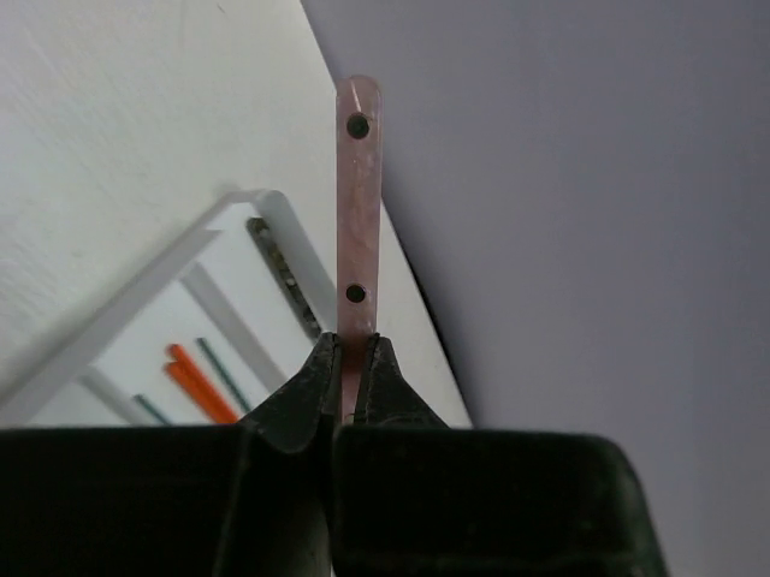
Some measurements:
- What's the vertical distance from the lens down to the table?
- 272 mm
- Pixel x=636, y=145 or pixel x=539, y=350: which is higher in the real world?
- pixel x=636, y=145
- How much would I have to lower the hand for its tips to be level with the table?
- 185 mm
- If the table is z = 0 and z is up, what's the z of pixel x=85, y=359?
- 30 mm
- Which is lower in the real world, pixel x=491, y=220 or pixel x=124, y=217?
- pixel x=124, y=217
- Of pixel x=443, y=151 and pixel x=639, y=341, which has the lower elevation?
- pixel x=443, y=151
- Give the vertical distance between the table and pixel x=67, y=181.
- 0 mm
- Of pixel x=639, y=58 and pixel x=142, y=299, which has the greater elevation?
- pixel x=639, y=58
